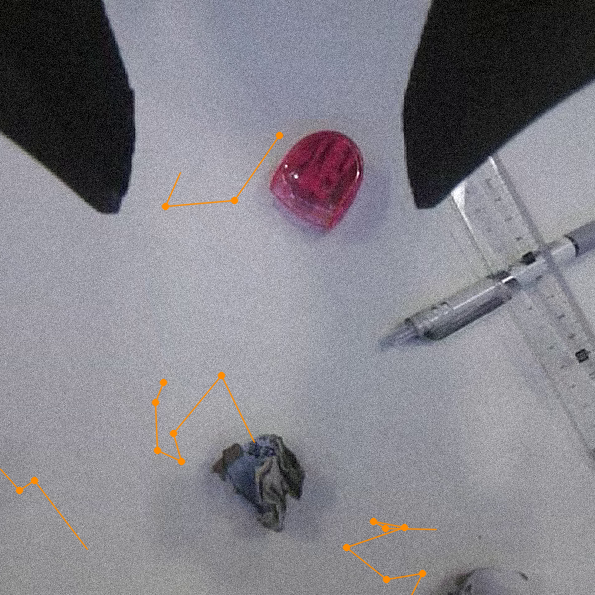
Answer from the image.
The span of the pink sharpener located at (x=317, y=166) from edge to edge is 0.04m.
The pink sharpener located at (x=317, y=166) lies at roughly 0.28m from the camera.
